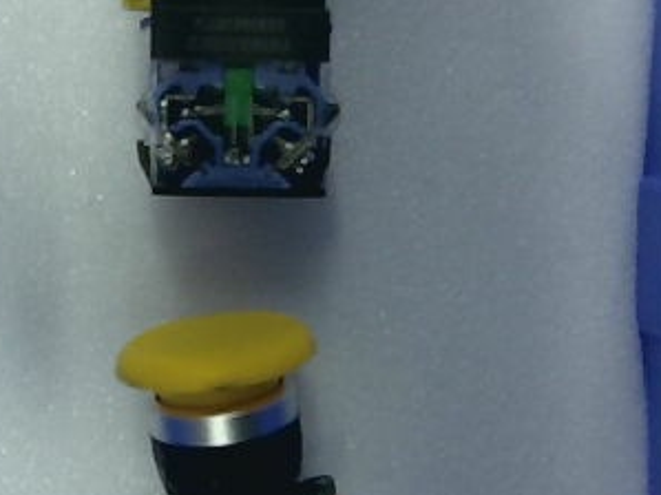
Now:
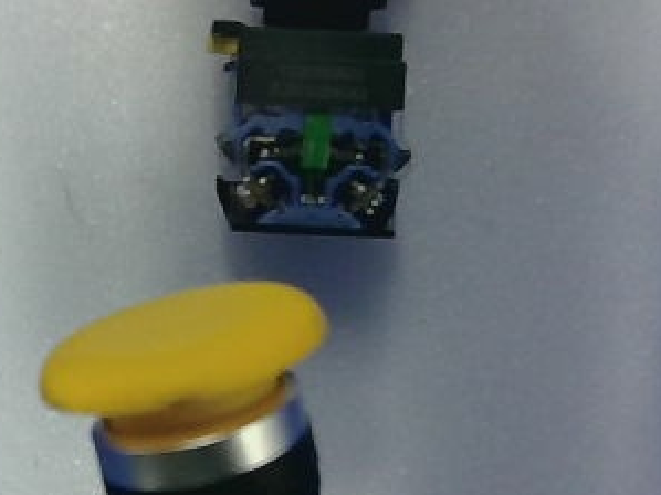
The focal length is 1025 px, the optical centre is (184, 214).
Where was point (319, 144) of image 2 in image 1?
[242, 101]
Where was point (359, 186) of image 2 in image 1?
[286, 144]
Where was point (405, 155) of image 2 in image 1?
[333, 109]
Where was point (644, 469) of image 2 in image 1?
[603, 436]
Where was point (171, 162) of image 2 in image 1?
[93, 130]
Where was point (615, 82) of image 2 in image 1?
[556, 30]
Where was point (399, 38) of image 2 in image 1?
out of view
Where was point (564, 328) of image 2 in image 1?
[514, 290]
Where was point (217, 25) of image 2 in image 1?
out of view
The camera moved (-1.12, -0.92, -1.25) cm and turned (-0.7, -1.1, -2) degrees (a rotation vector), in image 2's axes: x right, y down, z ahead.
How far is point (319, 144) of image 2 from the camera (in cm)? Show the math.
Match in image 1: (242, 101)
Lens distortion: small
With the camera's turn undone = (242, 101) rotated by (0.7, 1.1, 2) degrees = (266, 91)
Shift in x = 266 - 319 = -53 px
Pixels from centre = 266 - 184 = 82 px
Depth = (focal length * move right - pixels from centre * move ahead) / shift = (1025 * (-1.12) - 82 * (-1.25)) / (-53) = (-1148 - (-102.5)) / (-53) = -1045.5 / (-53) = 19.7 cm
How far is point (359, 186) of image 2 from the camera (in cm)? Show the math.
Match in image 1: (286, 144)
Lens distortion: small
With the camera's turn undone = (286, 144) rotated by (0.7, 1.1, 2) degrees = (309, 135)
Shift in y = 135 - 186 = -51 px
Pixels from centre = 135 - 214 = -79 px
Depth = (focal length * move down - pixels from centre * move ahead) / shift = (1025 * (-0.92) - (-79) * (-1.25)) / (-51) = (-943 - 98.75) / (-51) = -1041.75 / (-51) = 20.4 cm
